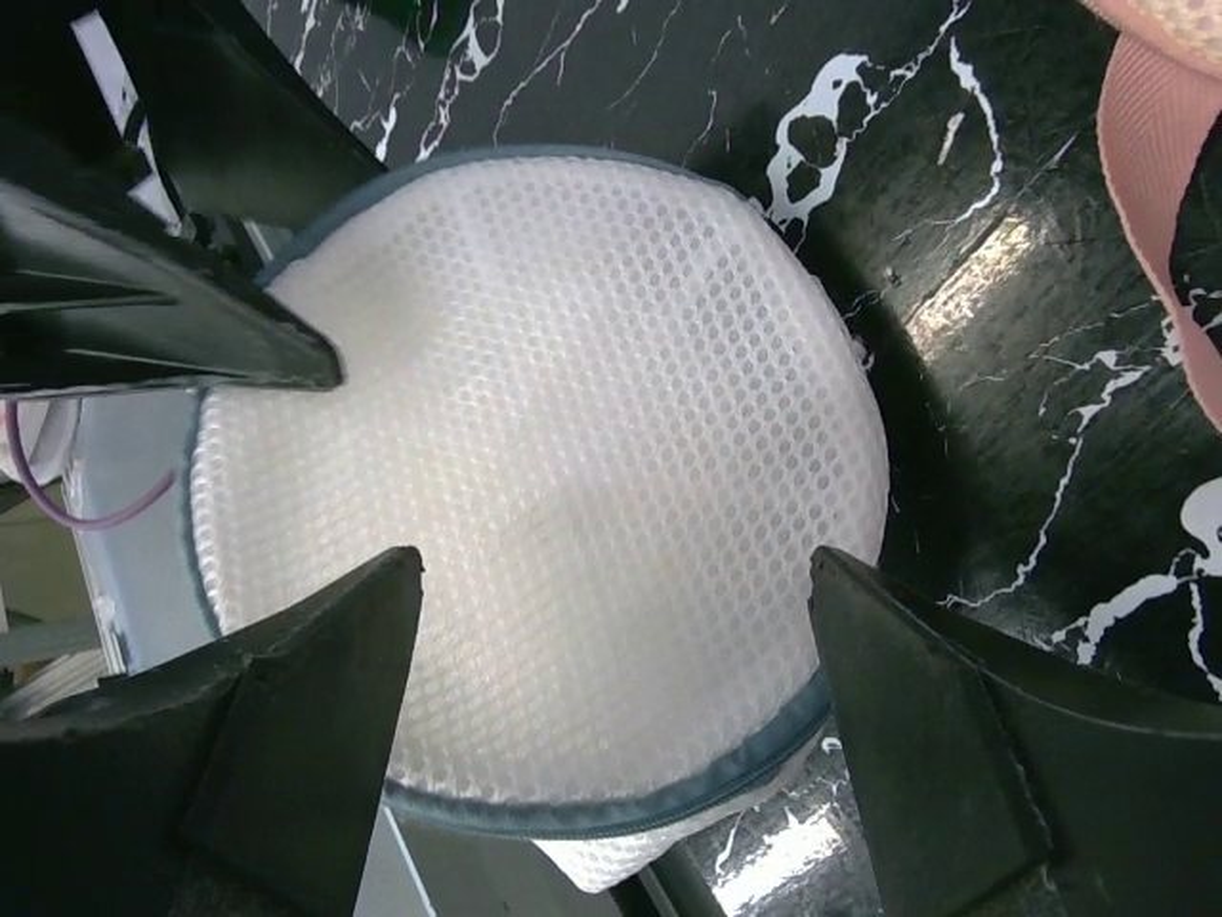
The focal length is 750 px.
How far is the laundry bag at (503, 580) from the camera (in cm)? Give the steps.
Real size ≈ 15.5 cm
Edges: (407, 812), (674, 171)
Size in pixels = √((674 - 407)² + (812 - 171)²) = 694 px
Depth = focal length · real size / size in pixels = 750 · 15.5 / 694 = 16.8 cm
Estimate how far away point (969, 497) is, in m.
0.17
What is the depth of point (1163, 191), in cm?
13.8
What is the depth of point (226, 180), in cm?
20.6
